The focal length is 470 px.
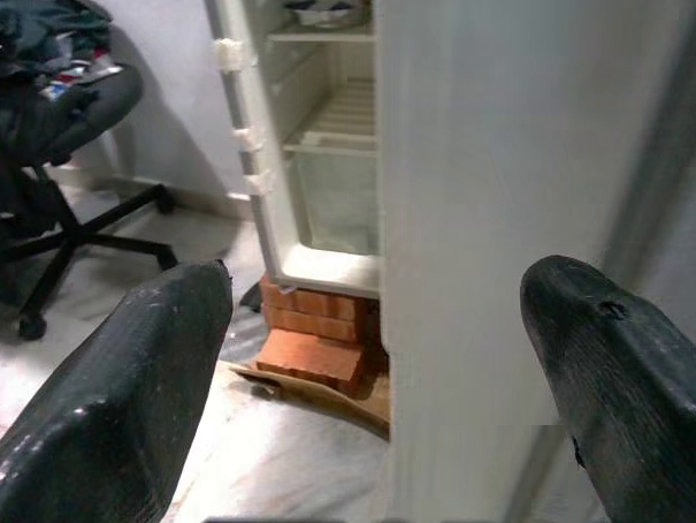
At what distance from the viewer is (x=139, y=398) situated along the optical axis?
60 millimetres

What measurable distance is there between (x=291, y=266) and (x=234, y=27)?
0.419 metres

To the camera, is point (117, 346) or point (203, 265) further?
point (203, 265)

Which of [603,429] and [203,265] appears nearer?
[603,429]

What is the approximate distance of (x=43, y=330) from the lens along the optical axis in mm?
1111

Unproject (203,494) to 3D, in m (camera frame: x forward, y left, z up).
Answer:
(0.813, 0.254, -0.409)

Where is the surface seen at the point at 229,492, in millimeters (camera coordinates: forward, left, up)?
(813, 208, -405)

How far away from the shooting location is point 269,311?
0.967 meters

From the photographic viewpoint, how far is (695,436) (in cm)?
5.7

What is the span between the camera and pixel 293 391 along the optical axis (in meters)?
0.926

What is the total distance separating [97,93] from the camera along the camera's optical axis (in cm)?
100.6

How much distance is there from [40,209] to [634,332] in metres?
1.114

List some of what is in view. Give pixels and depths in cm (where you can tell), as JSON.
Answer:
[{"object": "dish", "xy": [323, 2], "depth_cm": 68.5}, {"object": "fridge", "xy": [314, 157]}]

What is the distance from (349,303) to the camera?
882 millimetres

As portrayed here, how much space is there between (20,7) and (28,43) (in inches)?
3.91

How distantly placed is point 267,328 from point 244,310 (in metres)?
0.087

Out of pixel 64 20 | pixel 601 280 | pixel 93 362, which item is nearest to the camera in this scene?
pixel 93 362

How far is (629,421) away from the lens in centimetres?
6.6
